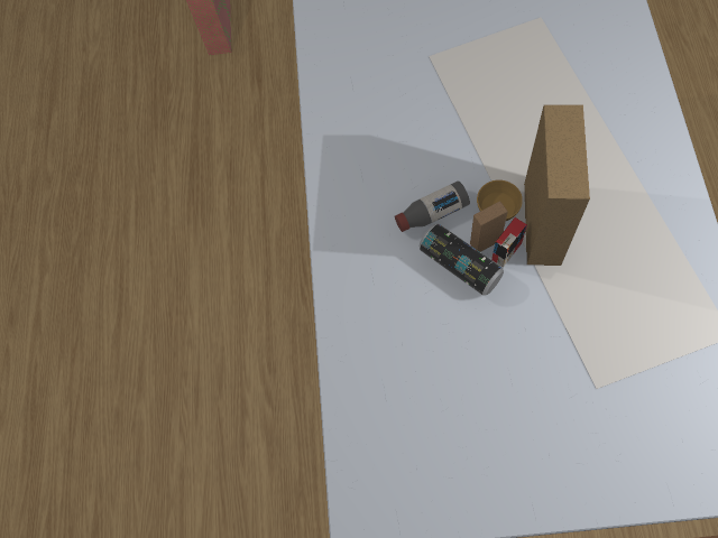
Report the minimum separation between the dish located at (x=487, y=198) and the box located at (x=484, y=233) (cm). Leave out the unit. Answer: 0.6
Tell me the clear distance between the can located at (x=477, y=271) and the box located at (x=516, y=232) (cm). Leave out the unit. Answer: 1.3
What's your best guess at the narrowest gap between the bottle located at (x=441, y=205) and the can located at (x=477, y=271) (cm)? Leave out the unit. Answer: 1.2
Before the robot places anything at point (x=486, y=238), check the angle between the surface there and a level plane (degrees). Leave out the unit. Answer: 90
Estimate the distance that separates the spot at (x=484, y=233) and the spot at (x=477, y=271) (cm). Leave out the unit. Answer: 6.0
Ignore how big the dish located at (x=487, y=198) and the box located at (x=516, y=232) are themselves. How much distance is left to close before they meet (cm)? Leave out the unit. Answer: 1.8
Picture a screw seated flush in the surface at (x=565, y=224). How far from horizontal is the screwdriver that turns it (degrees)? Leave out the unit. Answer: 0
